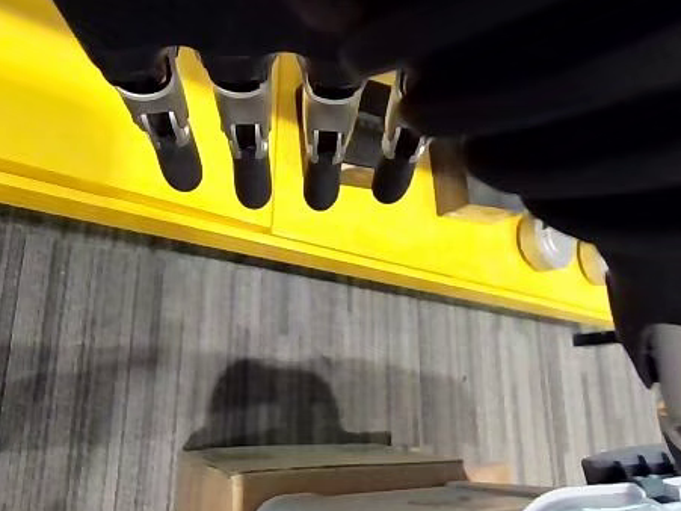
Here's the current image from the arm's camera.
Out of the spot at (231, 362) and the spot at (467, 357), which is closer in?

the spot at (231, 362)

What depth does the camera see the spot at (396, 333) at?

78.3 centimetres

Does the gap between the lens and the spot at (328, 171) exceed 30 centimetres? (Y/N)

N

What is the distance between the camera and the spot at (618, 191)?

5.7 centimetres

Where along the depth axis is the spot at (159, 40), counting from the camera?

7.9 centimetres

